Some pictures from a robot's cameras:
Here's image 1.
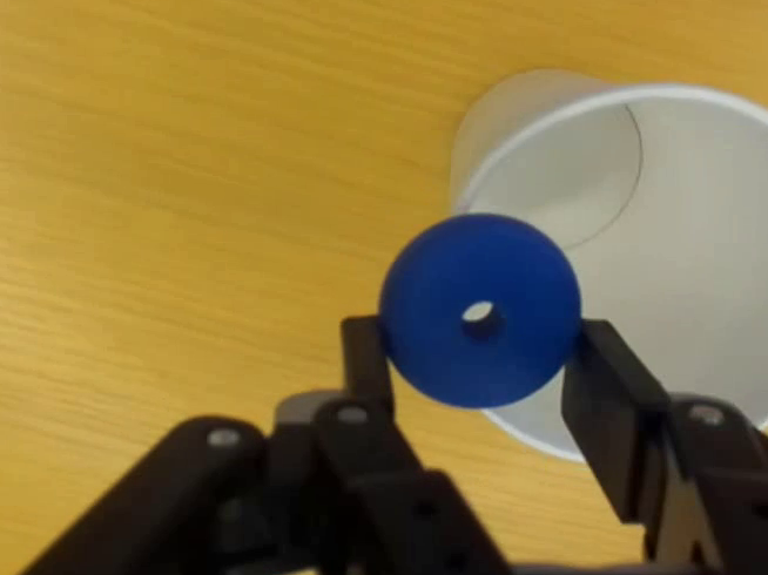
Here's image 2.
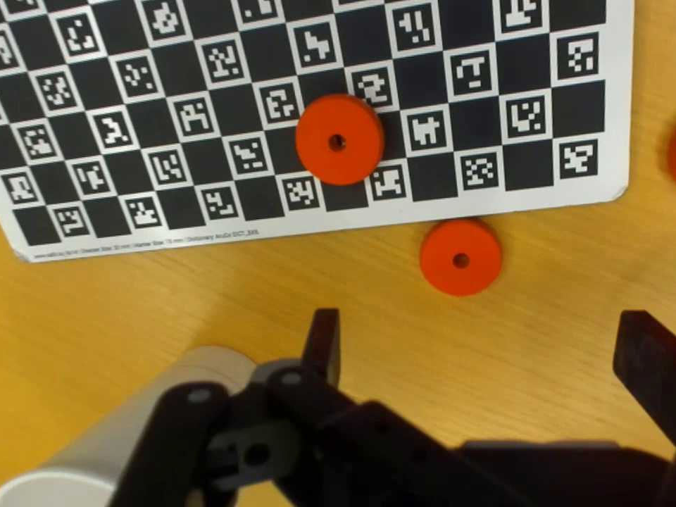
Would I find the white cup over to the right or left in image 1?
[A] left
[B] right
B
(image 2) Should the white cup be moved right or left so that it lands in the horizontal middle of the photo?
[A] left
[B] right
B
